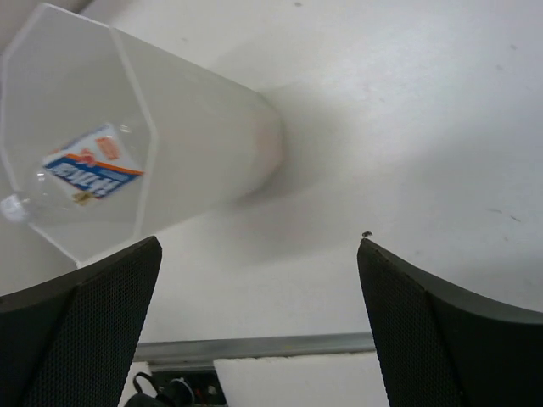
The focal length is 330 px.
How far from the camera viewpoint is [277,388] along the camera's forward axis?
0.584 metres

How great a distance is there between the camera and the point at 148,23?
58.1cm

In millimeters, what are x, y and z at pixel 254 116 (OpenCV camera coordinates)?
(-21, -114, 413)

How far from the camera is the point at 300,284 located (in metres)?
0.531

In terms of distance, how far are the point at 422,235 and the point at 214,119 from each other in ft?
0.986

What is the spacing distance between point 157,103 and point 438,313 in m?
0.238

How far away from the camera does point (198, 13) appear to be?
0.530 metres

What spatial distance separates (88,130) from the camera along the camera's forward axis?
375 mm

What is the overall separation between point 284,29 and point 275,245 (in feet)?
1.062

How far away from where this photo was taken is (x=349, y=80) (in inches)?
17.33

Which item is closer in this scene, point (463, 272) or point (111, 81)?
point (111, 81)

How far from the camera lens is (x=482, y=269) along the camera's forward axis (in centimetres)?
40.6

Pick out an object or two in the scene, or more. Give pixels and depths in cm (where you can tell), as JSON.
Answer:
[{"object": "bin", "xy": [195, 144], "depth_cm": 29.2}, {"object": "blue-labelled bottle", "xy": [89, 170]}]

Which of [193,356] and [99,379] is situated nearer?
[99,379]

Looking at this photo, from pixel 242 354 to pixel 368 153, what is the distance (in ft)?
1.411

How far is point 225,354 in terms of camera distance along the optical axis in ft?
2.103

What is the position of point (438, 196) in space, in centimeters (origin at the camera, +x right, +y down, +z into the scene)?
(20.9, -1.6, 41.4)

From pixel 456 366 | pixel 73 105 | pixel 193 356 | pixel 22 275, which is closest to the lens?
pixel 456 366
